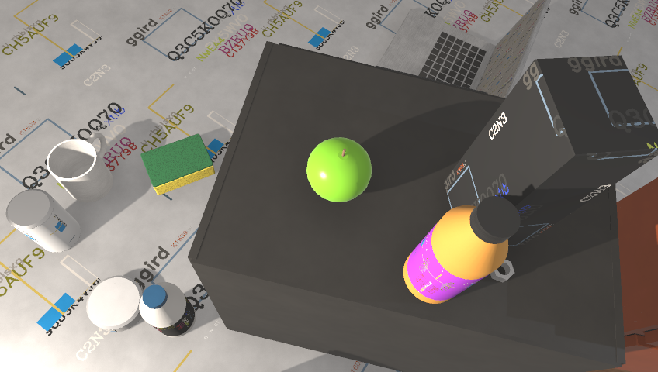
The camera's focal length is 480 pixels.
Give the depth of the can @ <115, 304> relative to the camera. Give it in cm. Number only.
75.2
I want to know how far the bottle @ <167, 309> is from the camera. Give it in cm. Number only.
65.7
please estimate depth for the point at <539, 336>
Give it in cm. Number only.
44.0
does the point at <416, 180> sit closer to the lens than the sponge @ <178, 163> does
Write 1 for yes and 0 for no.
1
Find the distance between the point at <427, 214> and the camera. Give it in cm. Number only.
48.1
